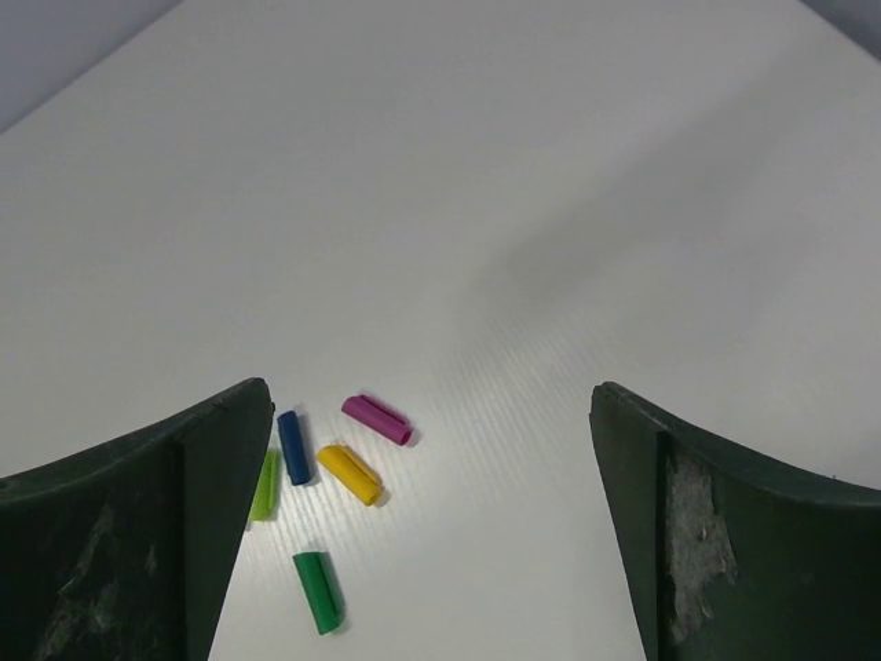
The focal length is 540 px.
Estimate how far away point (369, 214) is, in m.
0.353
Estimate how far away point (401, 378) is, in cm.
30.9
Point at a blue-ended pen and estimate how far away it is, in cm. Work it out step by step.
Position in the image: (298, 464)
Endpoints: (284, 413), (303, 483)
Size in pixels = sqrt((303 - 284)^2 + (483 - 413)^2) = 73 px
True size ≈ 4.2 cm
Depth = focal length * true size / size in pixels = 540 * 4.2 / 73 = 31.1 cm
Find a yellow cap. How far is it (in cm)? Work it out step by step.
Position in the image: (347, 467)
Endpoints: (325, 446), (379, 497)
Size in pixels = sqrt((379 - 325)^2 + (497 - 446)^2) = 74 px
True size ≈ 4.3 cm
Depth = focal length * true size / size in pixels = 540 * 4.3 / 74 = 31.4 cm
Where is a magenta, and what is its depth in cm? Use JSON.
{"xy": [362, 406], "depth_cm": 30.1}
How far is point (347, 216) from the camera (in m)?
0.358
